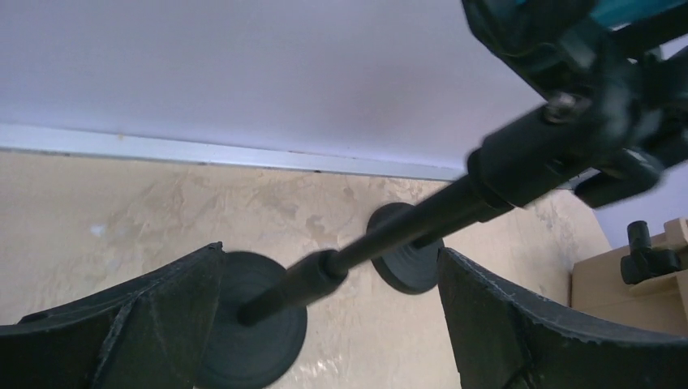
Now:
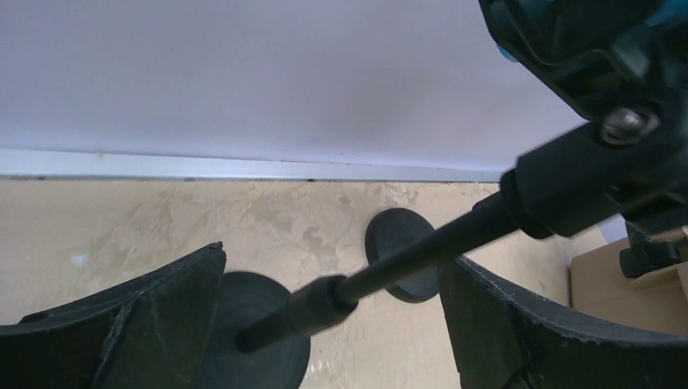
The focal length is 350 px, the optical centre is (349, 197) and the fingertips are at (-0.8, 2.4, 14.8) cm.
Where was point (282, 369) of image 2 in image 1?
[279, 341]
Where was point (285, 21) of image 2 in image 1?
[294, 17]
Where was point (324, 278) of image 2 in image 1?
[317, 252]
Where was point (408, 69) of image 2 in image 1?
[413, 67]
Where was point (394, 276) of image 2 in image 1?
[379, 247]
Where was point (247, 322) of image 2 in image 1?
[246, 298]
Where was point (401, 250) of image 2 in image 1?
[385, 224]
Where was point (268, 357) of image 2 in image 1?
[266, 331]
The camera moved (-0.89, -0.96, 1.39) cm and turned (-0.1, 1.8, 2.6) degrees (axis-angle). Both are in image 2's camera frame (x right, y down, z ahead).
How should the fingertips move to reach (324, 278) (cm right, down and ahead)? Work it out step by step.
Match in image 1: (317, 252)
Lens distortion: small
With the camera's turn undone = (317, 252) rotated by (0.1, -1.8, -2.6) degrees = (308, 253)
Disparity in y = 253 - 278 = -25 px
Pixels from centre = 253 - 197 = 56 px
Depth = (focal length · move down - pixels from centre · move ahead) / disparity = (350 · (-0.96) - 56 · 1.39) / (-25) = (-336 - 77.84) / (-25) = -413.84 / (-25) = 16.6 cm
Right of the camera = (x - centre x) · depth / focal length = (324 - 349) · 16.6 / 350 = -1.2 cm
Down from the camera = (y - centre y) · depth / focal length = (278 - 197) · 16.6 / 350 = 3.8 cm
Offset = (right, down, depth) - fingertips = (-1.2, 3.8, 16.6) - (-0.8, 2.4, 14.8) = (-0.4, 1.4, 1.8) cm
Would closing now pinch that exact spot? no
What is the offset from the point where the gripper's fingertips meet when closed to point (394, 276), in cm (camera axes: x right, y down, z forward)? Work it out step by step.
Match in image 1: (379, 247)
Lens distortion: small
With the camera's turn undone = (379, 247) rotated by (0.1, -1.8, -2.6) degrees = (370, 245)
Disparity in y = 245 - 276 = -31 px
Pixels from centre = 245 - 197 = 48 px
Depth = (focal length · move down - pixels from centre · move ahead) / disparity = (350 · (-0.96) - 48 · 1.39) / (-31) = (-336 - 66.72) / (-31) = -402.72 / (-31) = 13.0 cm
Right of the camera = (x - centre x) · depth / focal length = (394 - 349) · 13.0 / 350 = 1.7 cm
Down from the camera = (y - centre y) · depth / focal length = (276 - 197) · 13.0 / 350 = 2.9 cm
Offset = (right, down, depth) - fingertips = (1.7, 2.9, 13.0) - (-0.8, 2.4, 14.8) = (2.5, 0.5, -1.8) cm
Would closing now pinch that exact spot? maybe
